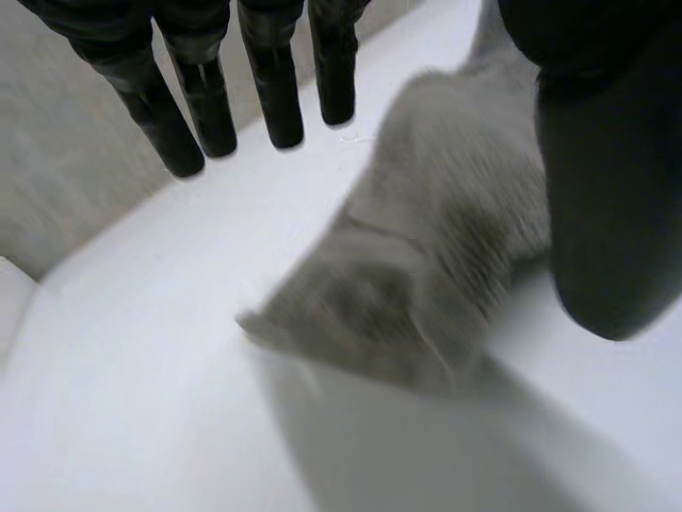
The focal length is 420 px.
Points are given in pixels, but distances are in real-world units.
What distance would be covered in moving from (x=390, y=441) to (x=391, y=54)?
59.5cm

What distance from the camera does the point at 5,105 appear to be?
1.920 ft

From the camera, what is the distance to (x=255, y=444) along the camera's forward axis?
29.3 cm

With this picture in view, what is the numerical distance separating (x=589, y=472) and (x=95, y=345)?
0.437 metres

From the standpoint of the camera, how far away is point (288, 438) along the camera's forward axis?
288 millimetres

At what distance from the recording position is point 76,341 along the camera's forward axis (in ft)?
1.473

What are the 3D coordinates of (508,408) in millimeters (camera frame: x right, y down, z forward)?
(103, 92, 257)

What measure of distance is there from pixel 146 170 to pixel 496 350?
2.062 ft

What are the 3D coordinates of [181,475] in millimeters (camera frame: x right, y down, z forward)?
(-114, 153, 294)

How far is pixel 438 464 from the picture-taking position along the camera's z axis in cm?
24.9

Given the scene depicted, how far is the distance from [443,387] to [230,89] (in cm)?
62.0

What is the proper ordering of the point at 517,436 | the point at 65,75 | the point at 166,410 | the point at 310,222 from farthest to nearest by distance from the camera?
the point at 65,75 > the point at 310,222 > the point at 166,410 > the point at 517,436

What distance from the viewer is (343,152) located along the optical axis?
0.504m

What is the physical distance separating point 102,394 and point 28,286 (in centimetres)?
38.5

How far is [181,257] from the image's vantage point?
48.0 centimetres

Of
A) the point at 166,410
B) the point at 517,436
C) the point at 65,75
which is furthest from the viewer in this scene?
the point at 65,75

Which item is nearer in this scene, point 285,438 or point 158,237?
point 285,438

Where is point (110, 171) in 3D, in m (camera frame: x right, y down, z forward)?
(-0.373, -0.142, 0.669)

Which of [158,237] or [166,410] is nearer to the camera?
[166,410]

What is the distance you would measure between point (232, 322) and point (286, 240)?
0.102 m

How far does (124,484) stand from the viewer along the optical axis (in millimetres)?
303

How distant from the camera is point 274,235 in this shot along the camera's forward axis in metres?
0.443

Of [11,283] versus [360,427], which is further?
[11,283]
